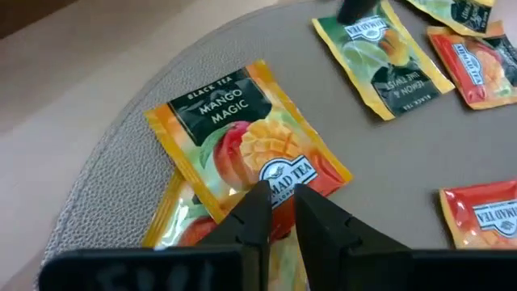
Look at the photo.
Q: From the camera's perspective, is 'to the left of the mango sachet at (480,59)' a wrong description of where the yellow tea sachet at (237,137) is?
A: no
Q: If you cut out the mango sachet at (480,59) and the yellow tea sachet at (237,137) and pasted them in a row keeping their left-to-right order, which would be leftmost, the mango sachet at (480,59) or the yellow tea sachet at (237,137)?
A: the yellow tea sachet
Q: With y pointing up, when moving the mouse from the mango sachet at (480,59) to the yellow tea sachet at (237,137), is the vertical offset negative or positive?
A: negative
